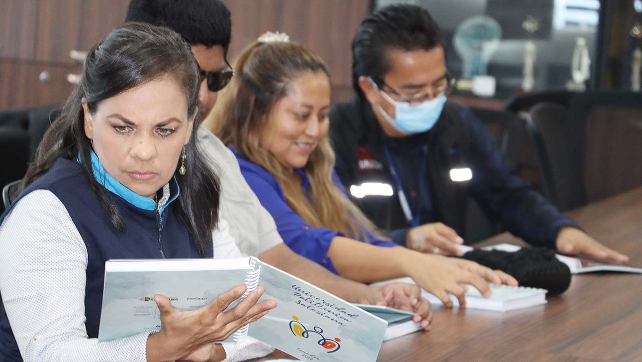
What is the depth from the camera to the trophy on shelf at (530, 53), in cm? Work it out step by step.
Edges: (530, 15), (529, 91)
True size across the view ≈ 32.6 cm
Size in the image = √((530 - 529)² + (91 - 15)²) = 76 px
Focal length ≈ 1960 px
Distance = focal length · true size / size in the image = 1960 · 32.6 / 76 = 840.7 cm
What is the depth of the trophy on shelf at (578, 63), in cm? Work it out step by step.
Edges: (585, 38), (575, 90)
True size across the view ≈ 22.4 cm
Size in the image = √((585 - 575)² + (90 - 38)²) = 53 px
Distance = focal length · true size / size in the image = 1960 · 22.4 / 53 = 828.4 cm
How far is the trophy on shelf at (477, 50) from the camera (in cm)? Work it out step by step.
Edges: (483, 14), (474, 94)
True size across the view ≈ 35.9 cm
Size in the image = √((483 - 474)² + (94 - 14)²) = 81 px
Distance = focal length · true size / size in the image = 1960 · 35.9 / 81 = 868.7 cm
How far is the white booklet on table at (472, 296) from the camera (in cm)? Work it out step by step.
Edges: (372, 284), (546, 300)
True size across the view ≈ 27.1 cm
Size in the image = √((546 - 372)² + (300 - 284)²) = 175 px
Distance = focal length · true size / size in the image = 1960 · 27.1 / 175 = 303.5 cm
